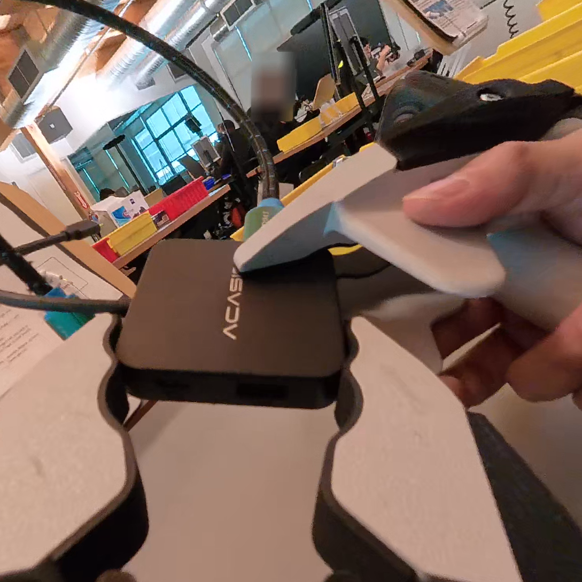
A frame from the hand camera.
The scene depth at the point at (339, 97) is 153.7 inches.
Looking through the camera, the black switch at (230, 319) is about 4.7 inches away.
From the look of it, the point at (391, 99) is 9.6 inches from the camera.
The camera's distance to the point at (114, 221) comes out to 94.5 inches.
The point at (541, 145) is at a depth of 5.5 inches.
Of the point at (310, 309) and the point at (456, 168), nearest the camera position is the point at (310, 309).
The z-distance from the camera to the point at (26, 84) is 194.6 inches.
